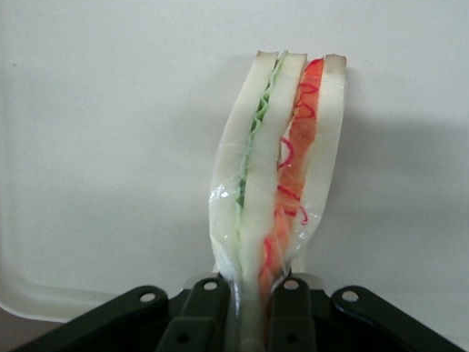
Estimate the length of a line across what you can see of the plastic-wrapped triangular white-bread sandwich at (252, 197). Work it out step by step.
Physical span ≈ 4.4 cm
Opposite edges: (211, 188), (322, 213)
Span in pixels = √((322 − 211)² + (213 − 188)²) = 114 px
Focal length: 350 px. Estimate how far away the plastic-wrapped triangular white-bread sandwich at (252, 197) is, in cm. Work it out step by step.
Distance = focal length × physical span / span in pixels = 350 × 4.4 / 114 = 13.5 cm
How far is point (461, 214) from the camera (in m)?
0.226
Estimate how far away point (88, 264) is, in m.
0.240
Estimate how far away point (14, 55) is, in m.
0.203
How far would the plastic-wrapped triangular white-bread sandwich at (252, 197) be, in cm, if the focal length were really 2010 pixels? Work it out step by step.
Distance = focal length × physical span / span in pixels = 2010 × 4.4 / 114 = 77.6 cm
